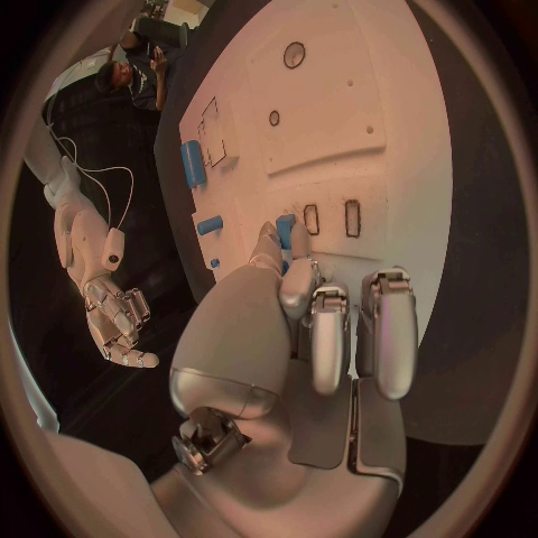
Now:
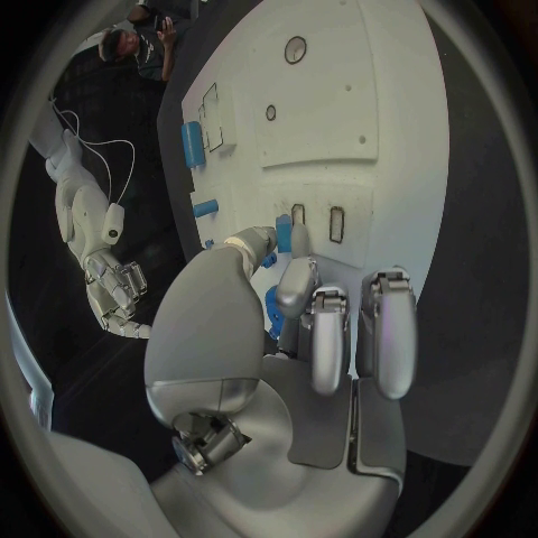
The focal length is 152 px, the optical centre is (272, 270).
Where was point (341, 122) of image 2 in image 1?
[347, 116]
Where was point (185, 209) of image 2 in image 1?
[187, 232]
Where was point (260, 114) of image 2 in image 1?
[263, 122]
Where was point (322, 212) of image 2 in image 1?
[336, 208]
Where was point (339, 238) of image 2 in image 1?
[355, 232]
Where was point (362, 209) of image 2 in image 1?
[376, 198]
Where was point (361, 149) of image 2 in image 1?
[369, 139]
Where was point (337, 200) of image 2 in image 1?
[351, 193]
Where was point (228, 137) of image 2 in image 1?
[230, 149]
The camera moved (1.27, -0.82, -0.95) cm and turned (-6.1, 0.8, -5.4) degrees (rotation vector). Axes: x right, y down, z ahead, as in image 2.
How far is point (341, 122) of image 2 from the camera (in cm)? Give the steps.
Same point in image 1: (347, 116)
Lens distortion: too large to triangulate
Estimated depth ≈ 8.0 cm
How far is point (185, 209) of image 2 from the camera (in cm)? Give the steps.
Same point in image 1: (187, 232)
Lens distortion: too large to triangulate
Estimated depth ≈ 38.5 cm
